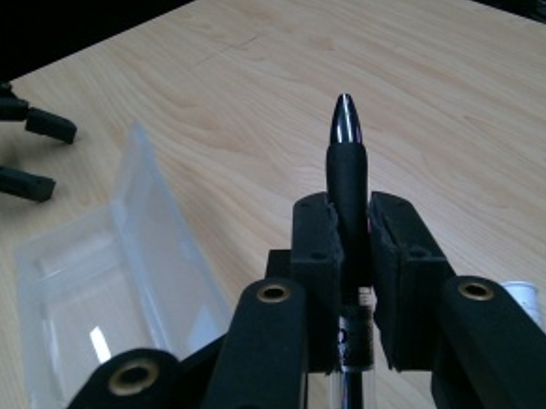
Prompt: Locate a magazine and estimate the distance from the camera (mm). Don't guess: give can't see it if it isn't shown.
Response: can't see it

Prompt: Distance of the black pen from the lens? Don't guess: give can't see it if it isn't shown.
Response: It's 103 mm away.

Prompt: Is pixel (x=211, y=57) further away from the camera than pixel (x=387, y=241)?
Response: yes

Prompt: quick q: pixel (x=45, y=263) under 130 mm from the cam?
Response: no

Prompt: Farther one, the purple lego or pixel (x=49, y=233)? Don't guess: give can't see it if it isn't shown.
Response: can't see it

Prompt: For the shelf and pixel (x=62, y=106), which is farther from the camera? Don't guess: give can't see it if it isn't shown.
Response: can't see it

